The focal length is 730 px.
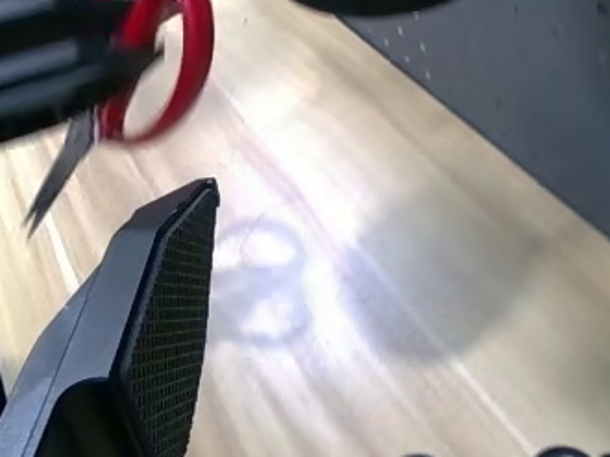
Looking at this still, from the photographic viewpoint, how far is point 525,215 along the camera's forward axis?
1.196 feet

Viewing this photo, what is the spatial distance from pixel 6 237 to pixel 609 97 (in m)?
0.36

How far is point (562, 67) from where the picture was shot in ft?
0.96

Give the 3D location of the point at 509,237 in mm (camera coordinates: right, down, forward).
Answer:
(103, 5, 360)

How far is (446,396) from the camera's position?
0.32 metres

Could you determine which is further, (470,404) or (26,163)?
(26,163)

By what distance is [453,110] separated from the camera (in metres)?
0.42

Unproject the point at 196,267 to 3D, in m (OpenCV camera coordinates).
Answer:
(-0.017, 0.006, 0.118)

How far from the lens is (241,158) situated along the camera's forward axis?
1.463 ft

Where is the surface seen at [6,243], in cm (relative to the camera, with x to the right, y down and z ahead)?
(-17.7, 0.8, 45.6)

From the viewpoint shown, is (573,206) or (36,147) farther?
(36,147)

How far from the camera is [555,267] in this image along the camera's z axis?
1.124 ft

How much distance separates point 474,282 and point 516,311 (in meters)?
0.03

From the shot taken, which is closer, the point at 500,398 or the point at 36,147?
the point at 500,398

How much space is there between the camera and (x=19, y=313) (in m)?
0.42

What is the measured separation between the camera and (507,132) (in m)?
0.37

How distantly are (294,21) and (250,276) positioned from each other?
0.22 metres

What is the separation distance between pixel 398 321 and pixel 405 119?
135 mm

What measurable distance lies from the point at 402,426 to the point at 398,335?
0.04 meters

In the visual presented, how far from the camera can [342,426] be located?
1.077 ft

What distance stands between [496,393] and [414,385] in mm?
36
